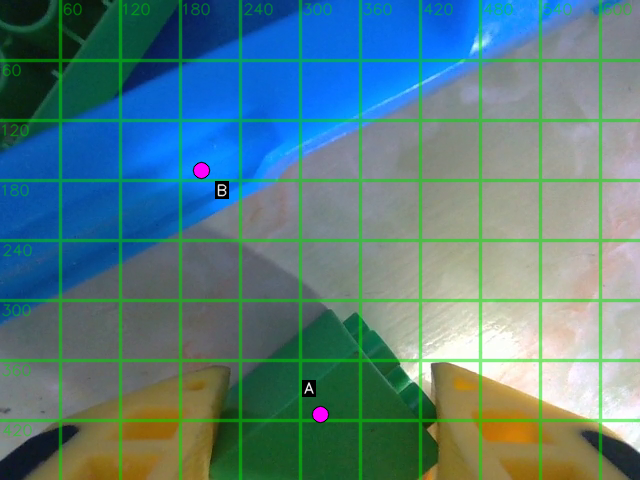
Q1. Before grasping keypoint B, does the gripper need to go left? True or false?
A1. true

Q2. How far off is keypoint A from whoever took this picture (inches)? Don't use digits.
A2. three inches

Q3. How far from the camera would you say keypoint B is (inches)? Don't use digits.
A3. two inches

